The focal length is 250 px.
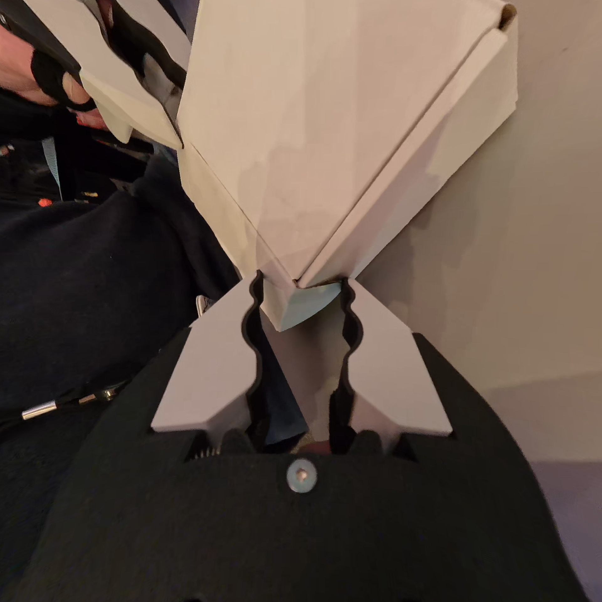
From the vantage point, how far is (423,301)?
140 mm

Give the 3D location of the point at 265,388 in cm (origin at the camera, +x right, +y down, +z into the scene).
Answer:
(-3.7, 9.3, 27.0)

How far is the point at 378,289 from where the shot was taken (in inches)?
6.17

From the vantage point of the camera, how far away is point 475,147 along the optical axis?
10.8 cm

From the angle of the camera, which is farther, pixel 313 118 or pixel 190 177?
pixel 190 177

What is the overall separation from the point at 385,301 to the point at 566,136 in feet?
0.326

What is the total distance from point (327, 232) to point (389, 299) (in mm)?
67

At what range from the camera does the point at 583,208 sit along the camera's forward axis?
0.317 ft

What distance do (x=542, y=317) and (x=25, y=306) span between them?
0.331 meters

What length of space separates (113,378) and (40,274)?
0.347ft

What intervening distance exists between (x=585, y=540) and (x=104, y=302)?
336mm

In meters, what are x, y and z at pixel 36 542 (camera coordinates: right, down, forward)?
(-0.171, 0.156, 0.165)

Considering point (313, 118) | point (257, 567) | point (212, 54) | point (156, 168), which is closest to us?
point (257, 567)

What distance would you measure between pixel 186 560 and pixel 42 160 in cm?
162.8

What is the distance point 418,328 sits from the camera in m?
0.145

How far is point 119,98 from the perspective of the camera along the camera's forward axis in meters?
0.152

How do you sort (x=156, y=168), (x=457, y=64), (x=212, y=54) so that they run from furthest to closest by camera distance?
1. (x=156, y=168)
2. (x=212, y=54)
3. (x=457, y=64)

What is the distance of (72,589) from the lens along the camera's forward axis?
37 mm

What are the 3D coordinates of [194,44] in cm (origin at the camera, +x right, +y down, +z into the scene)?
(-6.1, -14.8, 14.6)

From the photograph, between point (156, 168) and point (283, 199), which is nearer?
point (283, 199)

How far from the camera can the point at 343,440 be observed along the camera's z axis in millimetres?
191

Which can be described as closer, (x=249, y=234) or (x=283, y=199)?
(x=283, y=199)

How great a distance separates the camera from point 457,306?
13.0cm
